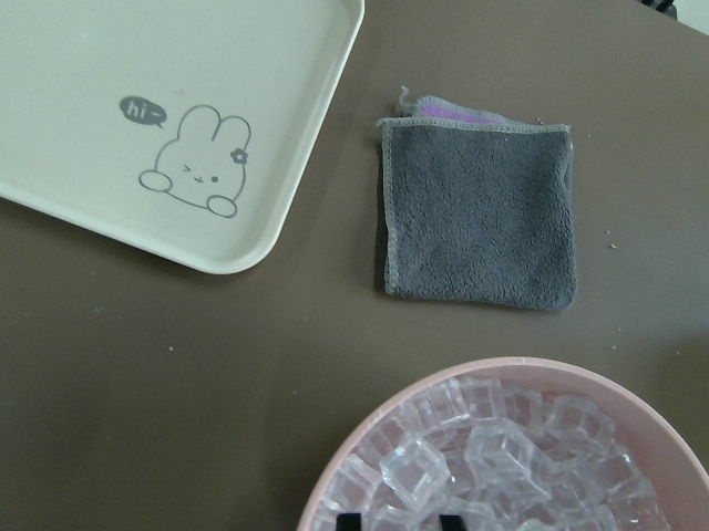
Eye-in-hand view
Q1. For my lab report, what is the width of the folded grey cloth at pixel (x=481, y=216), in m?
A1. Approximately 0.122 metres

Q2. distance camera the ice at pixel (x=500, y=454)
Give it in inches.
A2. Approximately 9.9 inches

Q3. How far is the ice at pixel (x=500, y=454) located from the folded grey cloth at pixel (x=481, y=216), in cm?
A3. Approximately 14.5 centimetres

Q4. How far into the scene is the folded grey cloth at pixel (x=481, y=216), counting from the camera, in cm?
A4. Approximately 32.7 centimetres

